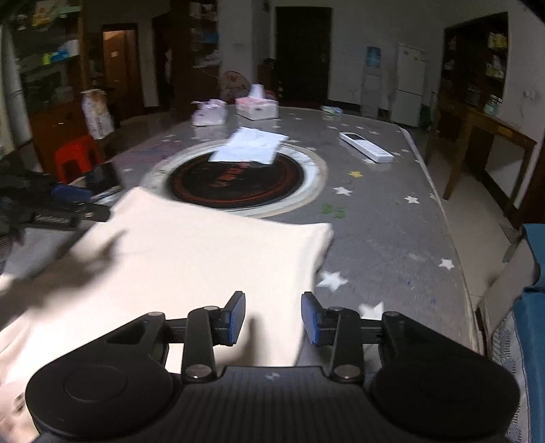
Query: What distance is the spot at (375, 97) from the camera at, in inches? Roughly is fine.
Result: Its depth is about 145 in.
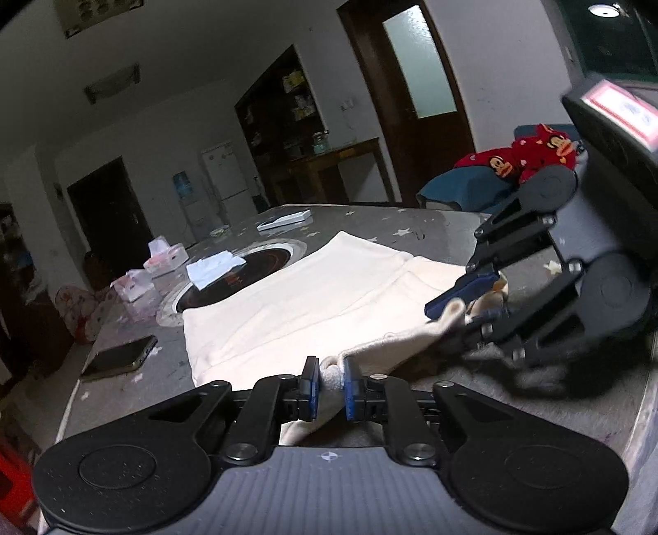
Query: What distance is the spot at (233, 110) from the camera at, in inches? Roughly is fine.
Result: Its depth is about 168 in.
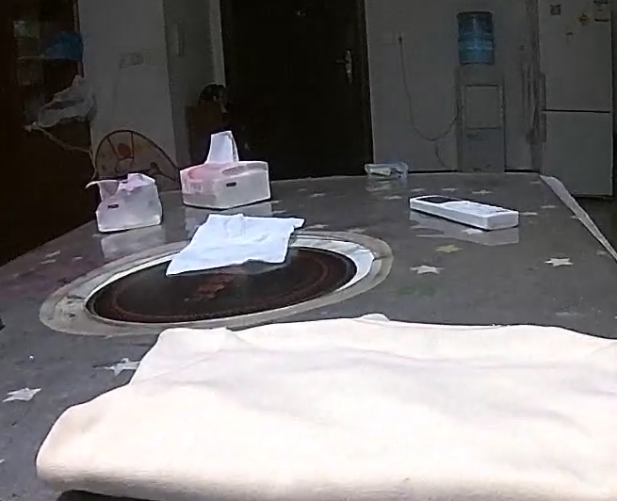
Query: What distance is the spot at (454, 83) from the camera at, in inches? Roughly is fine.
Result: Its depth is about 188 in.
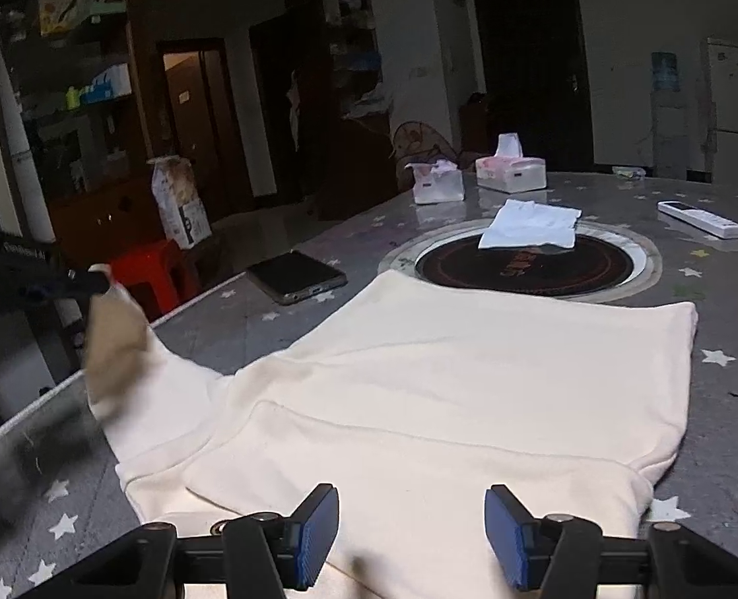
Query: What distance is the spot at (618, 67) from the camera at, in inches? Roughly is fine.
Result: Its depth is about 152 in.
